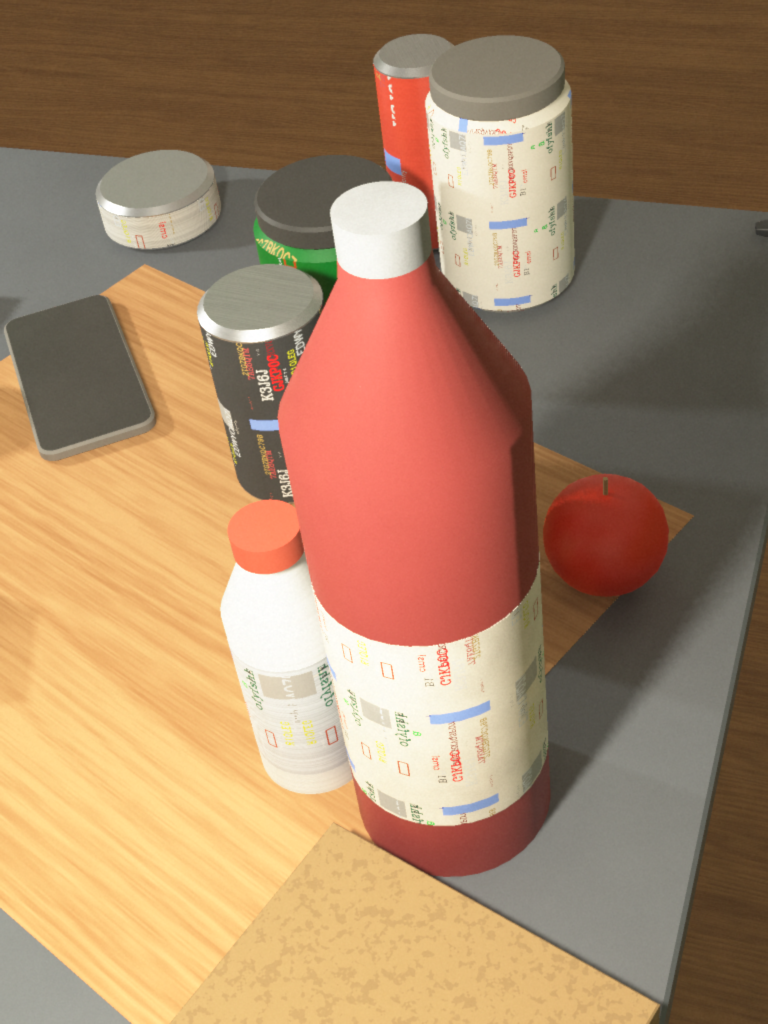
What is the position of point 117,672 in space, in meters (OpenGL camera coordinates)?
(-0.136, -0.082, -0.728)

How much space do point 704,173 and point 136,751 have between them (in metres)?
1.899

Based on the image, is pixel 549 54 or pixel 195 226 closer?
pixel 549 54

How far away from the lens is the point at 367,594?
50.1cm

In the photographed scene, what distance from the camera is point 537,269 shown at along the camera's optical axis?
883mm

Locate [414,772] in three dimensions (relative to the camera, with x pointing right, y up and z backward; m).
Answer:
(0.012, -0.104, -0.571)

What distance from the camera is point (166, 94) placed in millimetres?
2747

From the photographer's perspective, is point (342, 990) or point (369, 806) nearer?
point (342, 990)

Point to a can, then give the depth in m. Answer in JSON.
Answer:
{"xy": [257, 363], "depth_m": 0.728}

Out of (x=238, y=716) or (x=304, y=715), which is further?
(x=238, y=716)

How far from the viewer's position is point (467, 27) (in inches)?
110.67

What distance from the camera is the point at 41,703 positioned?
718 mm

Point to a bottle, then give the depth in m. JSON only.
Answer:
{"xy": [282, 651], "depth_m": 0.590}

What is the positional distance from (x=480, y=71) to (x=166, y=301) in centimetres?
26.6

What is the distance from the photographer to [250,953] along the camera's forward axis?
0.579 m

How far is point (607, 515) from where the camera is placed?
691 mm

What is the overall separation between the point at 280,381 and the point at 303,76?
214.6 centimetres

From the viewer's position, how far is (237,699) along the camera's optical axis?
0.706m
